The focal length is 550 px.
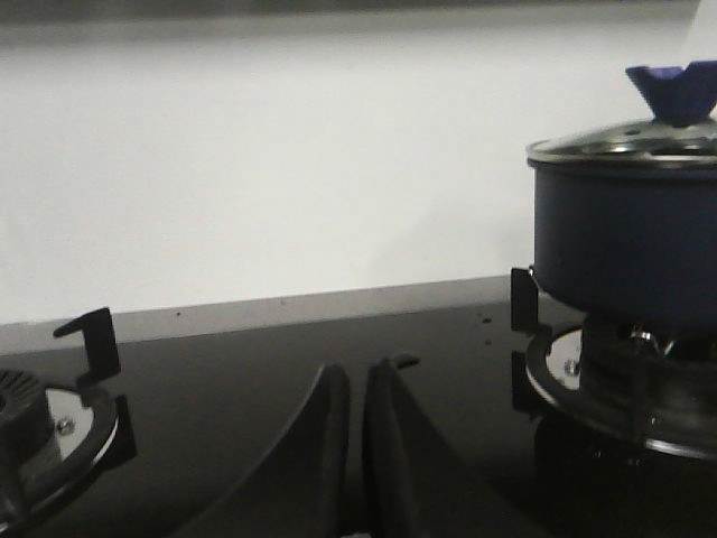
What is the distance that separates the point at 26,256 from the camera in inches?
21.35

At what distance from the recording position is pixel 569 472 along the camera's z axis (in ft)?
0.90

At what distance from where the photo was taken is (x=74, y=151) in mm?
524

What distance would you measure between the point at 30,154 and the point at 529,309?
1.523 ft

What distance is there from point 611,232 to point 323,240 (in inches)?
13.34

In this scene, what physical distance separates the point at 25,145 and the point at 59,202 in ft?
0.19

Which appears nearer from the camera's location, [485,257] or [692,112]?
[692,112]

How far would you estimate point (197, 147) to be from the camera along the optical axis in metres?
0.54

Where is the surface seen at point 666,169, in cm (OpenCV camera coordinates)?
(14.4, -3.6, 26.2)

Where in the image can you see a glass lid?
(627, 145)

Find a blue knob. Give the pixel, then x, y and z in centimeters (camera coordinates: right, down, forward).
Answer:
(674, 92), at (17.6, -8.6, 31.1)

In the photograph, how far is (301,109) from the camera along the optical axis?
0.55m

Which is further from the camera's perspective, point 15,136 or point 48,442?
point 15,136

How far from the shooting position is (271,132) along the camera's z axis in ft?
1.79

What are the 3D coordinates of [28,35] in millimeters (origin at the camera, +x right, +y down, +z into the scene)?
(-294, -188, 495)

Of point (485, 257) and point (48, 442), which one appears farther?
point (485, 257)

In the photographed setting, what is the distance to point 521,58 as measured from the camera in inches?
22.20

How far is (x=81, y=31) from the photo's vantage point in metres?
0.50

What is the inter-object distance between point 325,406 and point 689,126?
0.30m
